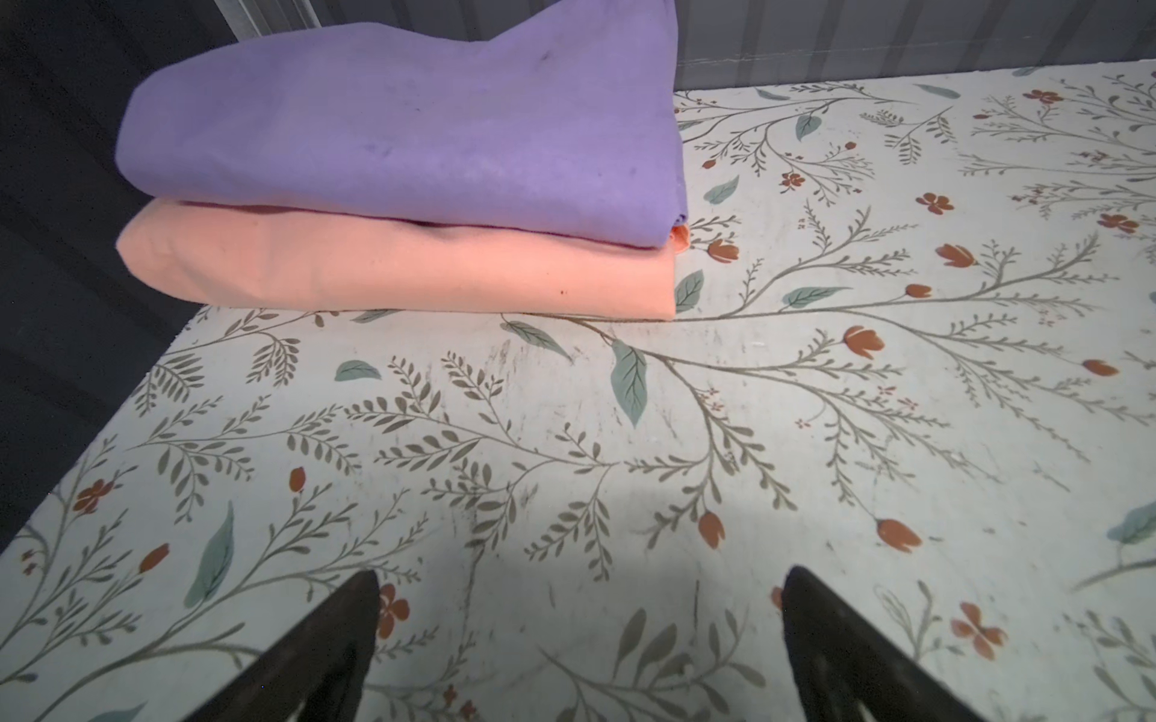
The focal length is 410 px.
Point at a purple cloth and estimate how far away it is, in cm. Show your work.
Position in the image: (367, 118)
Opposite edges: (122, 123), (675, 123)
Size in pixels = 675 − 122 = 553 px
Physical size ≈ 22.5 cm
Depth = focal length × physical size ÷ size in pixels = 410 × 22.5 ÷ 553 = 16.7 cm
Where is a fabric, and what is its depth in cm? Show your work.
Position in the image: (211, 254)
Opposite edges: (117, 247), (673, 287)
Size in pixels = √((673 − 117)² + (287 − 247)²) = 557 px
Physical size ≈ 25.0 cm
Depth = focal length × physical size ÷ size in pixels = 410 × 25.0 ÷ 557 = 18.4 cm
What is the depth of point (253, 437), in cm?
17.0
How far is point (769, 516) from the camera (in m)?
0.134
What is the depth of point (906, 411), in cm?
15.0
